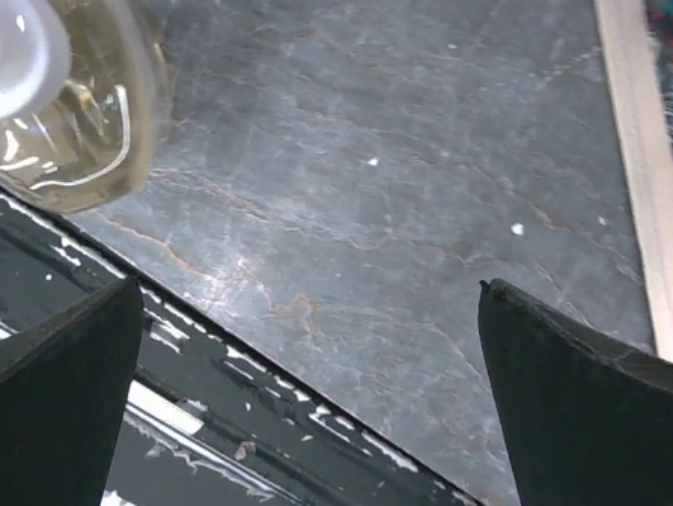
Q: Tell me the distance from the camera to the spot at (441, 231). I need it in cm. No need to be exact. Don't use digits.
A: thirty-four centimetres
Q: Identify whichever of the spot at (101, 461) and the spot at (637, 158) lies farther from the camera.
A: the spot at (637, 158)
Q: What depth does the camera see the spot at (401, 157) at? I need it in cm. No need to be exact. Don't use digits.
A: thirty-two centimetres
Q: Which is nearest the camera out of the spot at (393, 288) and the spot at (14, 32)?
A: the spot at (14, 32)
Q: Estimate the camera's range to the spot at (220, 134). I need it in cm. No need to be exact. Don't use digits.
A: thirty centimetres
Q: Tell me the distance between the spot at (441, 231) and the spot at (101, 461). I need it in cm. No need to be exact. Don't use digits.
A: twenty-five centimetres
